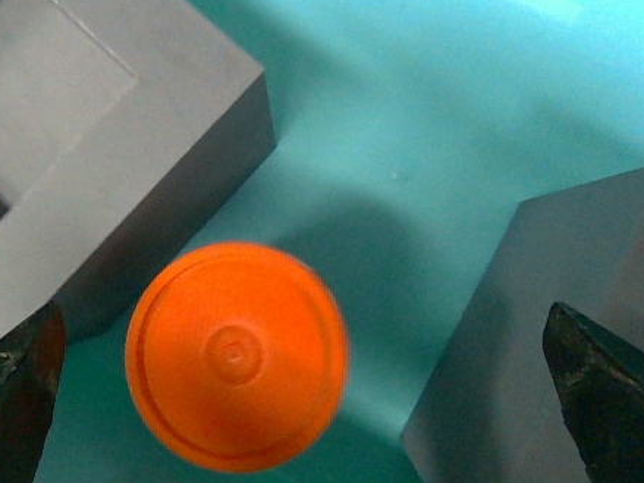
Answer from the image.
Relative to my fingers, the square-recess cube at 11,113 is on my left.
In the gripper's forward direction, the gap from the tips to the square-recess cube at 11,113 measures 6 centimeters.
